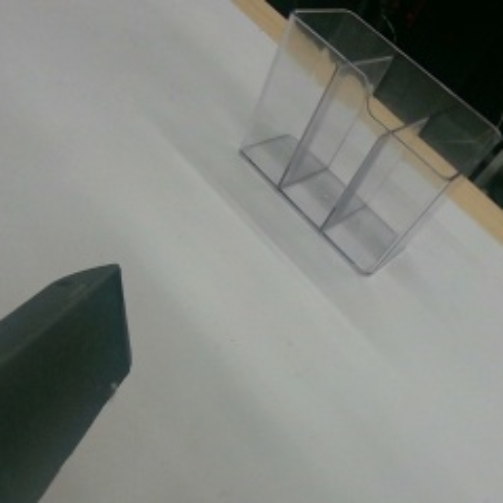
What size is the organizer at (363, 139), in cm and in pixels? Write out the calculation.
True span ≈ 12.6 cm
Edge pixels: (274, 60), (432, 204)
Span in the image = sqrt((432 - 274)^2 + (204 - 60)^2) = 214 px
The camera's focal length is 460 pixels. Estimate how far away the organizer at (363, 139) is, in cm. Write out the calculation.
Depth = focal length * true span / span in the image = 460 * 12.6 / 214 = 27.1 cm
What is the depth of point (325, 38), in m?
0.278
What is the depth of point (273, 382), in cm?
21.9
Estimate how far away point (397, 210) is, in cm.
25.8
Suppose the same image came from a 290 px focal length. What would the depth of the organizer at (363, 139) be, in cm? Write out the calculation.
Depth = focal length * true span / span in the image = 290 * 12.6 / 214 = 17.1 cm
